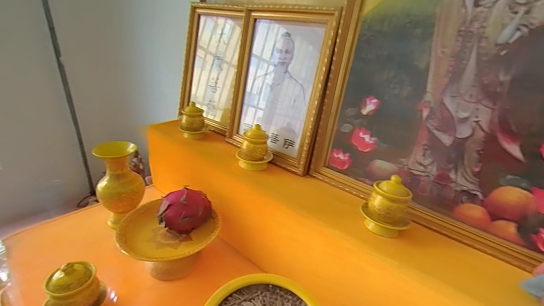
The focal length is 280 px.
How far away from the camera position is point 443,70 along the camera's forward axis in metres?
0.454

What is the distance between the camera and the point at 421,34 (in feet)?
1.527

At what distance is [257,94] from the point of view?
36.37 inches

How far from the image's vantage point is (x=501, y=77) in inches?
16.12

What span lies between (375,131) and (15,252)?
31.55 inches

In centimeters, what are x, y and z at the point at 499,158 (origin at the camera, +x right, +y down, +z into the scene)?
(34.4, 0.8, 42.4)

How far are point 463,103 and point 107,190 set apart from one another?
75.5 centimetres

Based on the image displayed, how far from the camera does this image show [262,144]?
2.060 ft

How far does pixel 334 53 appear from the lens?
0.553 meters

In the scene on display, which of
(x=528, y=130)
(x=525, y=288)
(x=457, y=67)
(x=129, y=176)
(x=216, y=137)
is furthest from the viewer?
(x=216, y=137)

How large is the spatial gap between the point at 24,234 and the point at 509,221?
95.5cm

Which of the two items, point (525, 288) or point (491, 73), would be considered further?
point (491, 73)

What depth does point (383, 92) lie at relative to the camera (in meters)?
0.518

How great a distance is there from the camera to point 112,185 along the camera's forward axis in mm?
669

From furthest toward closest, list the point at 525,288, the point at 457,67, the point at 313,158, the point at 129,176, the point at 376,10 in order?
the point at 129,176, the point at 313,158, the point at 376,10, the point at 457,67, the point at 525,288

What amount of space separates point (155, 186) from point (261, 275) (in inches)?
22.49

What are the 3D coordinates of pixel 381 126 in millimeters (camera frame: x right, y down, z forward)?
(207, -50, 531)

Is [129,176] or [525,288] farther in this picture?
[129,176]

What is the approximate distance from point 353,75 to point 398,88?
0.089 m

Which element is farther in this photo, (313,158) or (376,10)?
(313,158)

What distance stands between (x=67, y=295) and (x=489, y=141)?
698mm

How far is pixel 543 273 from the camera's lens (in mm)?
349

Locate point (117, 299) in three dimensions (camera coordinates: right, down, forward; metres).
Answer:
(-0.294, 0.280, 0.536)
